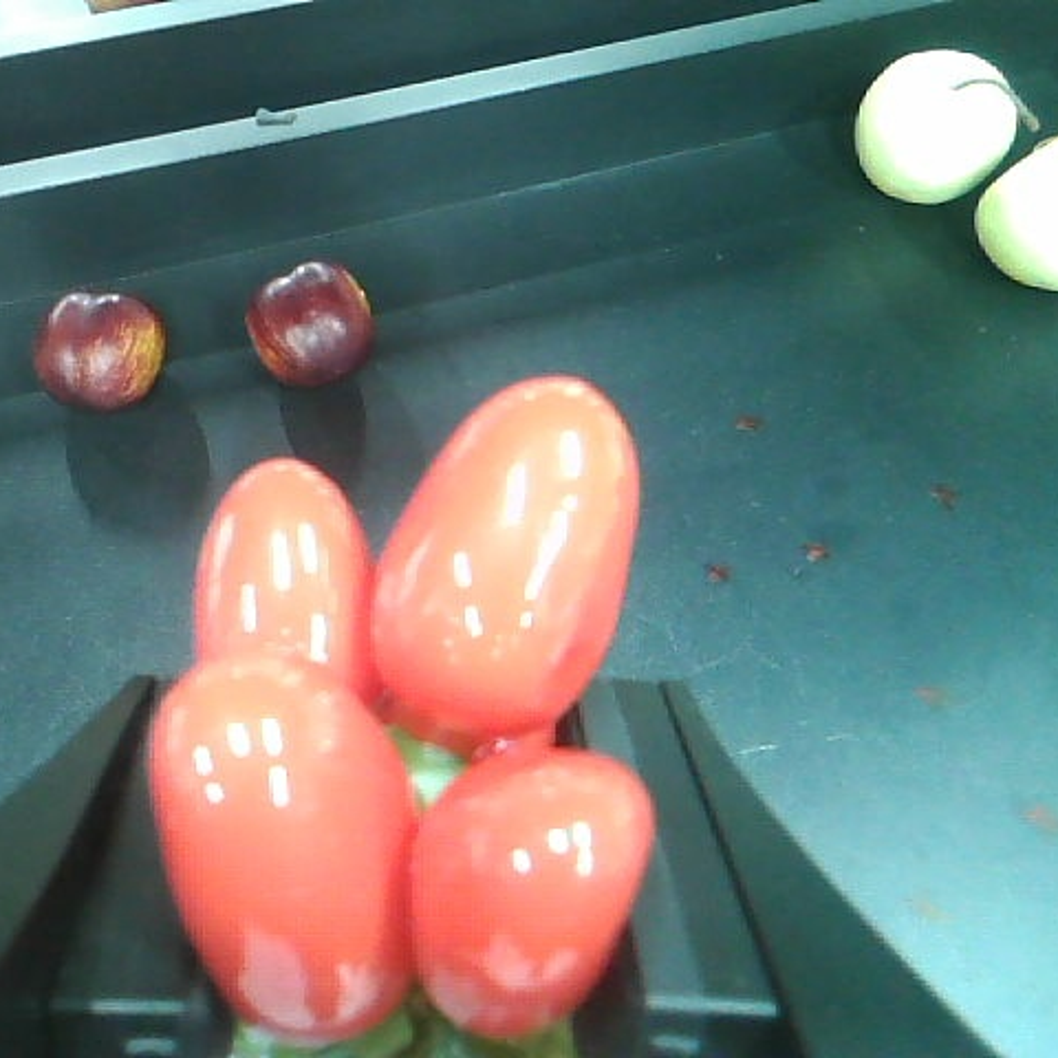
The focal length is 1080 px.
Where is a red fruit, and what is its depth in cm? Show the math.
Pixel: (283, 792)
Edge pixels: (168, 871), (413, 825)
Size in the image = sqrt((413 - 168)^2 + (871 - 825)^2) = 249 px
Real size ≈ 1.9 cm
Depth = focal length * real size / size in the image = 1080 * 1.9 / 249 = 8.2 cm
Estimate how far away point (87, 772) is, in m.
0.097
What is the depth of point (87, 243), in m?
0.613
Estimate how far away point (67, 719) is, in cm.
48.0
